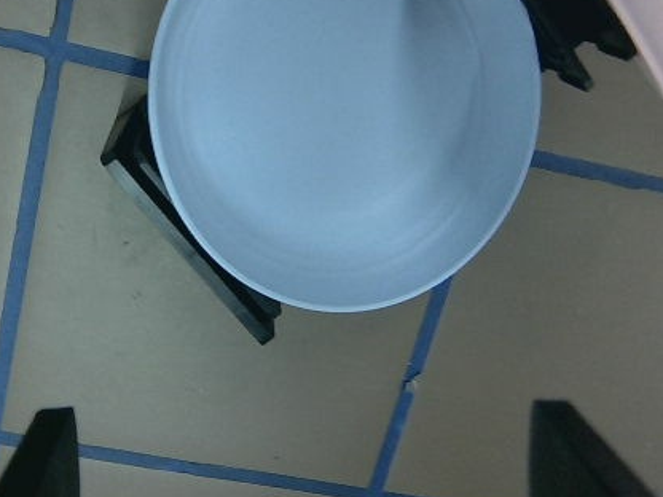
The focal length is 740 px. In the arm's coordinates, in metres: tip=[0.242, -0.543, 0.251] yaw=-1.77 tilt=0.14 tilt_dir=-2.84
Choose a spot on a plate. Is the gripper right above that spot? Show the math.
Plate: at (343, 94)
Where the gripper would land: (238, 172)
Offset right in the image: about 0.056 m
Offset up in the image: about 0.035 m
Image right, in the arm's axes = (cos(yaw), sin(yaw)) = (cos(-1.77), sin(-1.77)) = (-0.198, -0.980)
Image up, in the arm's axes = (-sin(yaw), cos(yaw)) = (0.980, -0.198)
Move = offset right * image right + offset up * image up = 0.056 * (-0.198, -0.980) + 0.035 * (0.980, -0.198) = (0.023, -0.062) m
New position = tip + move = (0.242, -0.543) + (0.023, -0.062) = (0.265, -0.605) m
Length of the move = sqrt(0.023^2 + (-0.062)^2) = 0.066 m
Lined up (within 0.02 m)? 0.066 >= 0.02, so no
